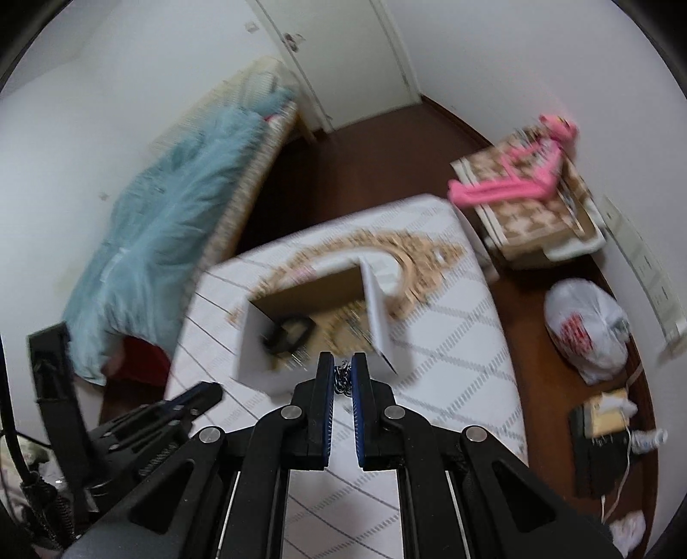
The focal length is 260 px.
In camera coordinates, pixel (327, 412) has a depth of 8.0cm.
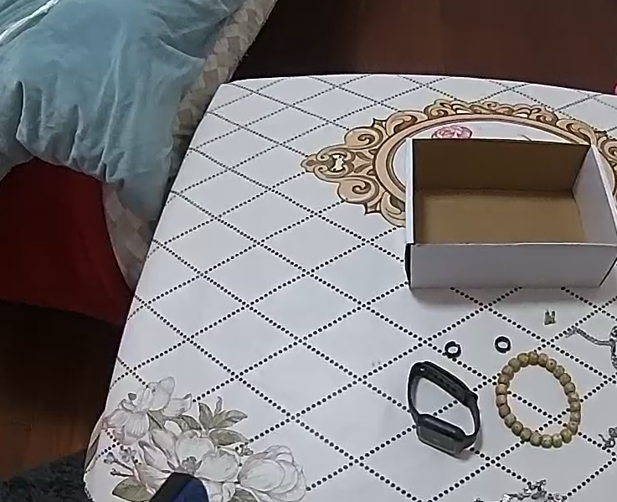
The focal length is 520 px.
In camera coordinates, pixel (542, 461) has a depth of 33.8cm.
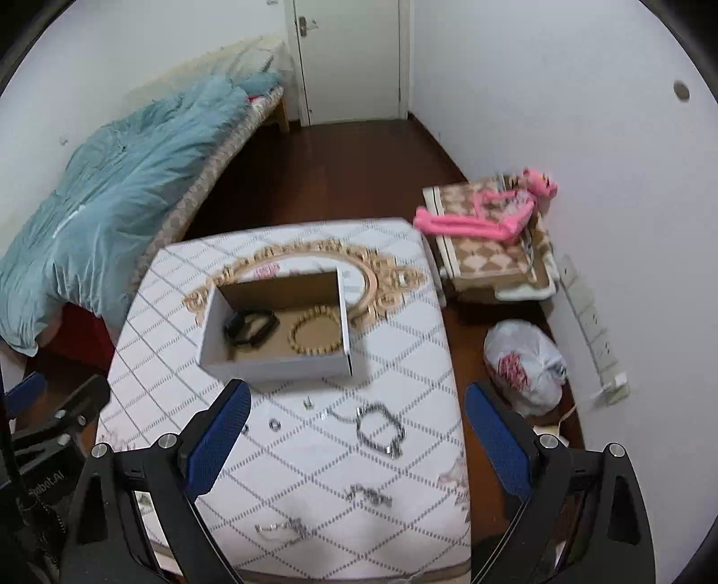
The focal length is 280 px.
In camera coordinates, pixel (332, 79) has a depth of 166.4cm.
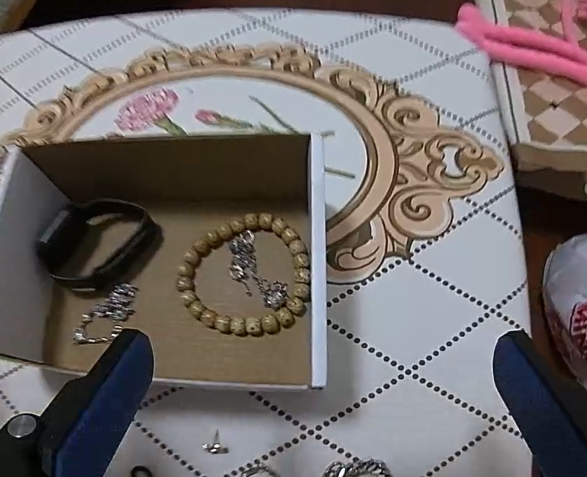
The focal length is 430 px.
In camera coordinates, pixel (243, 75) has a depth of 30.8cm.
